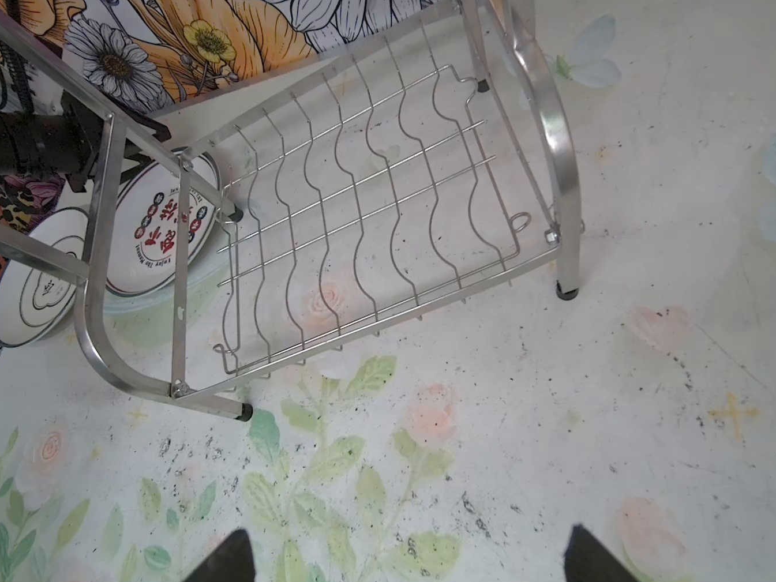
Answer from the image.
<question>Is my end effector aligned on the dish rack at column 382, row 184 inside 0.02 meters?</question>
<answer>no</answer>
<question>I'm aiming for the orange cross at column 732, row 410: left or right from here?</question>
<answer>right</answer>
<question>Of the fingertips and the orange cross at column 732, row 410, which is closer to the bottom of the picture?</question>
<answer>the fingertips</answer>
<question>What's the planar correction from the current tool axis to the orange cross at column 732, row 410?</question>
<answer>right: 0.203 meters, then down: 0.067 meters</answer>
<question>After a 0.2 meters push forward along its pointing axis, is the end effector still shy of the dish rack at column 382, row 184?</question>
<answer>yes</answer>
